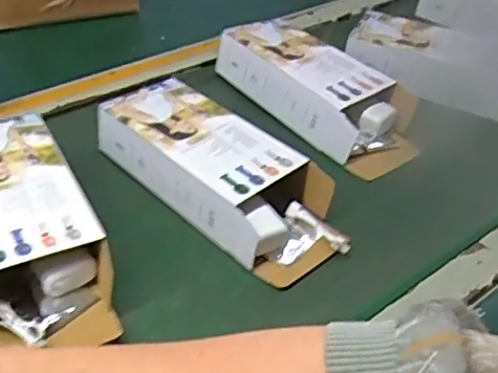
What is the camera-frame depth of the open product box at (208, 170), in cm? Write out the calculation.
Edge pixels: (124, 94), (329, 257)
Actual size across the line of sight ≈ 24.8 cm
Size in the image = √((329 − 124)² + (257 − 94)²) = 262 px
Focal length ≈ 600 px
Depth = focal length × actual size / size in the image = 600 × 24.8 / 262 = 56.8 cm
